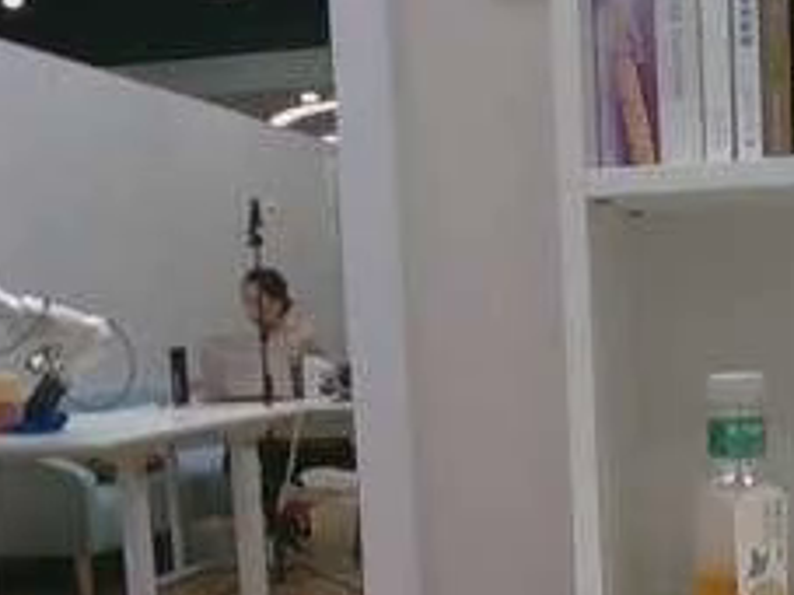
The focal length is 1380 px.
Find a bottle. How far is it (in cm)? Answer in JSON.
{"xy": [743, 505], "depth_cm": 92.8}
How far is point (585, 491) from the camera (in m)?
0.947
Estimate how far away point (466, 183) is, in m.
1.190
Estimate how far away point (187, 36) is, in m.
7.296
